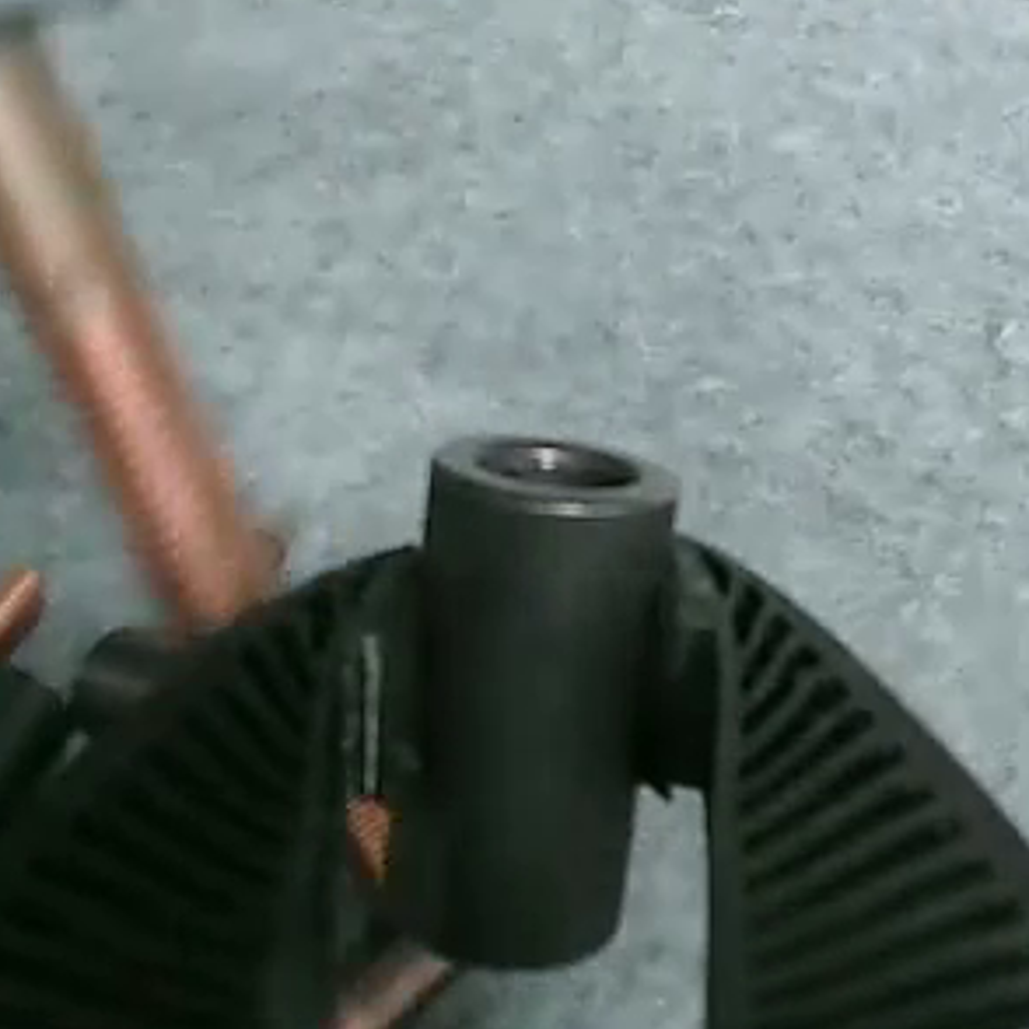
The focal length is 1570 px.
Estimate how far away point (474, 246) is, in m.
0.335
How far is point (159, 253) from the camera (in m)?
0.325
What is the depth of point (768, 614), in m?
0.115
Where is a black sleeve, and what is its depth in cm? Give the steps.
Pixel: (544, 684)
Edges: (507, 969), (563, 443)
Size in pixels = √((563 − 507)² + (969 − 443)²) = 529 px
Physical size ≈ 4.0 cm
Depth = focal length × physical size / size in pixels = 1570 × 4.0 / 529 = 11.9 cm
